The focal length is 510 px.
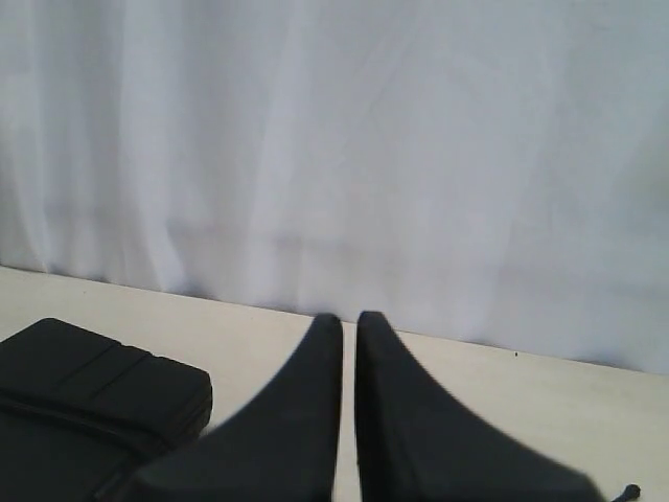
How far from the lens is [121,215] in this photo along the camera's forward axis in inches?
29.46

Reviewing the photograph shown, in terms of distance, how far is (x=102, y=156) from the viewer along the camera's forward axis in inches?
28.12

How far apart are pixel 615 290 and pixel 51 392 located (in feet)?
2.07

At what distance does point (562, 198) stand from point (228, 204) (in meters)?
0.43

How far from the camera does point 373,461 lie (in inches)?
3.25

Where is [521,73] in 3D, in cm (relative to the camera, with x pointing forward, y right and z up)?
(56.4, 20.4, 16.9)

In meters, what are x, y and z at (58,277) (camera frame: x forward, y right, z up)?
(0.790, -0.418, -0.073)

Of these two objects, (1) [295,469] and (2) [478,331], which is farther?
(2) [478,331]

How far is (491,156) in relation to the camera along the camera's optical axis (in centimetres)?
60.8

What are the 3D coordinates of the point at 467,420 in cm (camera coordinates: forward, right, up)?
(7.2, 1.9, -2.7)

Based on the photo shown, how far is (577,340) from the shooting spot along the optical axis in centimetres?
68.6

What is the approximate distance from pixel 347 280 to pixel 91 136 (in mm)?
401

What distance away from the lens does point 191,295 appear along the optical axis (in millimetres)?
778

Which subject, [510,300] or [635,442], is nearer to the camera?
[635,442]

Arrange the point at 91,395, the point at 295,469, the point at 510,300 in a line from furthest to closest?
the point at 510,300 → the point at 91,395 → the point at 295,469

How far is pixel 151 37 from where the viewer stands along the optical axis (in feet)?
2.05

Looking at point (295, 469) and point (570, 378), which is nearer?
point (295, 469)

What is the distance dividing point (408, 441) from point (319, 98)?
0.58 meters

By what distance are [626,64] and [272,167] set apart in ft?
1.37

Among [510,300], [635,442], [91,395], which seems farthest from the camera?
[510,300]

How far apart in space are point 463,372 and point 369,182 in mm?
267

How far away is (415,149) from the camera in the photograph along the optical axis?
622mm

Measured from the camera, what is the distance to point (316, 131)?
63.8 cm
